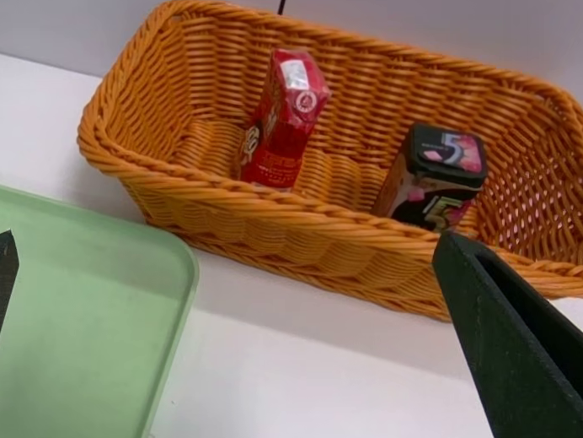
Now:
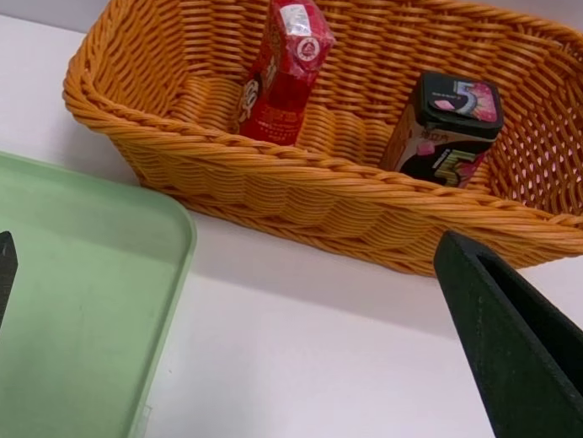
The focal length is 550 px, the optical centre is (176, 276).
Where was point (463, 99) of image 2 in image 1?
[450, 150]
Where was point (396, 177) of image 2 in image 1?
[387, 223]
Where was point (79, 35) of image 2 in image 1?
[93, 79]
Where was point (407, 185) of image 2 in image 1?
[397, 230]
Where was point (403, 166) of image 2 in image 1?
[394, 211]
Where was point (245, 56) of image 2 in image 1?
[247, 102]
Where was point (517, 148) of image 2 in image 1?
[503, 193]
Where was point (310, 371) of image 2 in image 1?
[306, 404]
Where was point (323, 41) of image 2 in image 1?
[320, 95]
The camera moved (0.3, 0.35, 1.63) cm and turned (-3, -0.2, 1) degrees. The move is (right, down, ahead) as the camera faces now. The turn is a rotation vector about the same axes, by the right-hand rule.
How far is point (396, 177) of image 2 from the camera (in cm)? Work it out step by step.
Match in image 1: (387, 223)
Lens distortion: small
Without the rotation = (387, 223) rotated by (3, 0.2, -1) degrees = (389, 190)
Shift in y = 190 − 177 = 13 px
Pixels from centre = 190 − 276 = -86 px
Depth = (focal length × move down − pixels from centre × move ahead) ÷ shift = (550 × 0.35 − (-86) × 1.63) ÷ 13 = (192.5 − (-140.18)) ÷ 13 = 332.68 ÷ 13 = 25.6 cm
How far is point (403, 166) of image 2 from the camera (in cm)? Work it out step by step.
Match in image 1: (394, 211)
Lens distortion: small
Without the rotation = (394, 211) rotated by (3, 0.2, -1) degrees = (397, 178)
Shift in y = 178 − 166 = 12 px
Pixels from centre = 178 − 276 = -98 px
Depth = (focal length × move down − pixels from centre × move ahead) ÷ shift = (550 × 0.35 − (-98) × 1.63) ÷ 12 = (192.5 − (-159.74)) ÷ 12 = 352.24 ÷ 12 = 29.4 cm
